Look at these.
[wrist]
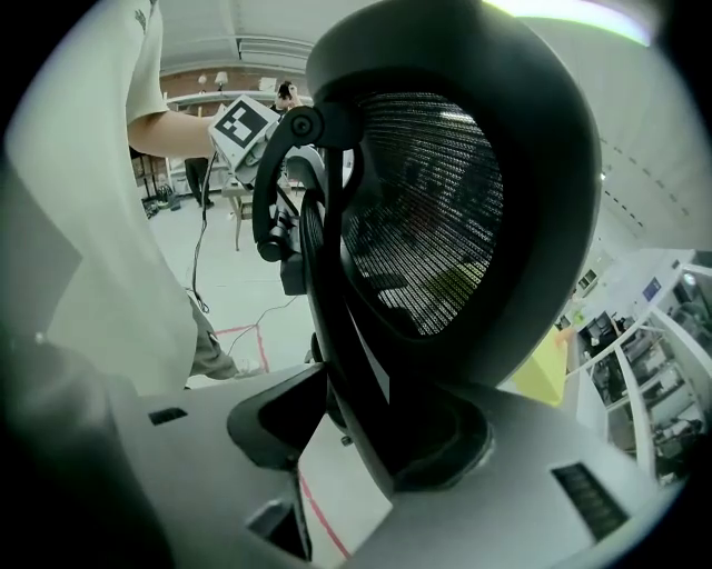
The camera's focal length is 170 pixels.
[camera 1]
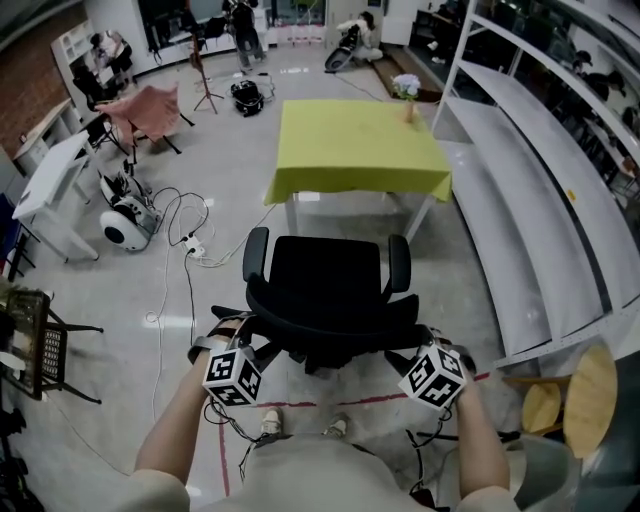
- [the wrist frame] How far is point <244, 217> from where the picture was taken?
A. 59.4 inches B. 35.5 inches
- A
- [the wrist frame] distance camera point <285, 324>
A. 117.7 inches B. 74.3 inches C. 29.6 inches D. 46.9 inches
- D
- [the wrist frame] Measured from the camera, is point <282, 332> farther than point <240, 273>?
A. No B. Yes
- A
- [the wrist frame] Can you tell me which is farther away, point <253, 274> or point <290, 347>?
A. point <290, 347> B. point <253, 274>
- B
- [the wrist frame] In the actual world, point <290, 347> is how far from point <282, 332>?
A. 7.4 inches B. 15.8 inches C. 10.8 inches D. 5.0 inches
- D
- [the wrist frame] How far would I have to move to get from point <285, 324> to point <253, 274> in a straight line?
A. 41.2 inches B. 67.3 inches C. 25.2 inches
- C
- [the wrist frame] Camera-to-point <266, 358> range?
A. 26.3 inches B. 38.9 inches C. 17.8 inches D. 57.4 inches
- B
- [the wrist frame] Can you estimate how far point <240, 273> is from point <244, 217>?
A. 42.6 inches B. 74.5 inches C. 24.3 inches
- C
